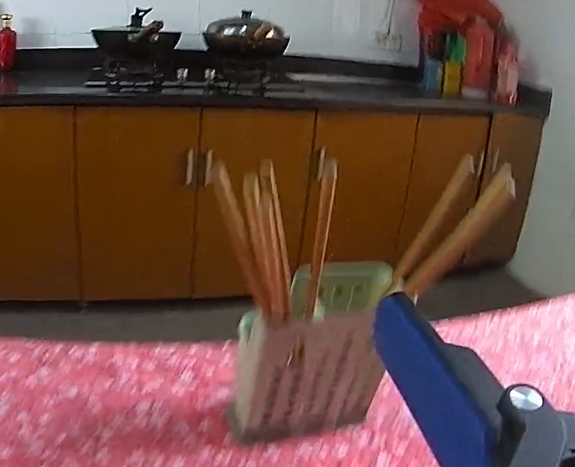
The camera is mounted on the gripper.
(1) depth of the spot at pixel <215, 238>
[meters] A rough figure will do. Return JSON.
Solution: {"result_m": 1.58}
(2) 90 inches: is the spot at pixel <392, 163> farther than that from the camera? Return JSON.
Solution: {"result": false}
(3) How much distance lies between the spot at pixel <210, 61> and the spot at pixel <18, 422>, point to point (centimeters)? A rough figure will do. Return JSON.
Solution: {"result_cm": 154}
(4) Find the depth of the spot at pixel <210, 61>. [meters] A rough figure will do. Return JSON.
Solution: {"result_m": 1.66}
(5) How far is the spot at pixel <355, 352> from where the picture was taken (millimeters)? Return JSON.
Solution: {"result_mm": 379}
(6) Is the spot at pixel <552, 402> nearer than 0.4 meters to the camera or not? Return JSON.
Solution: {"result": false}
